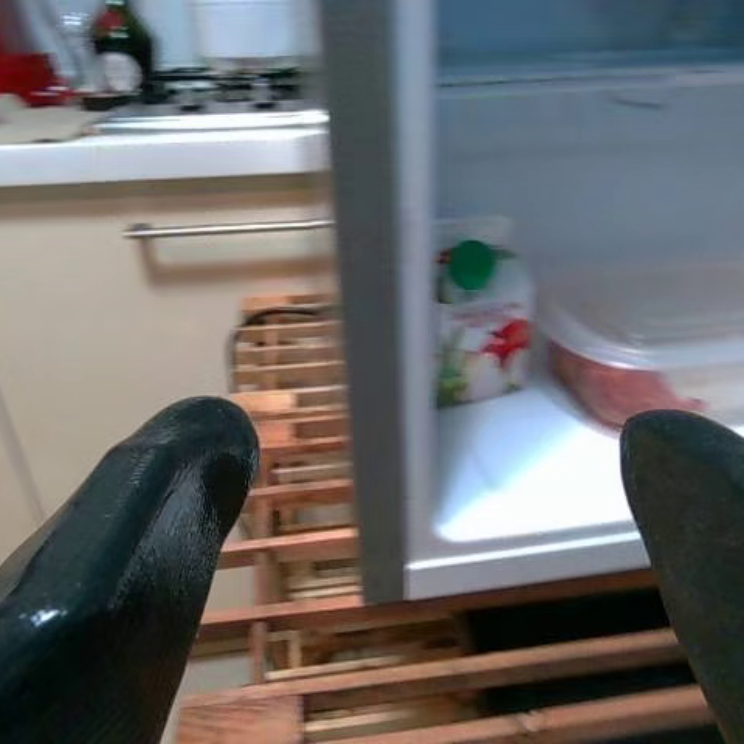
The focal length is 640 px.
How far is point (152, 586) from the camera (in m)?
0.067
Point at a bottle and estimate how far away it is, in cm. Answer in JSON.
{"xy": [121, 39], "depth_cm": 91.6}
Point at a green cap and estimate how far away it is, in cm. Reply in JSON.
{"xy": [473, 259], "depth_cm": 36.2}
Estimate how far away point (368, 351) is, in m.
0.237
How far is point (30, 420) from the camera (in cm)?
70.6
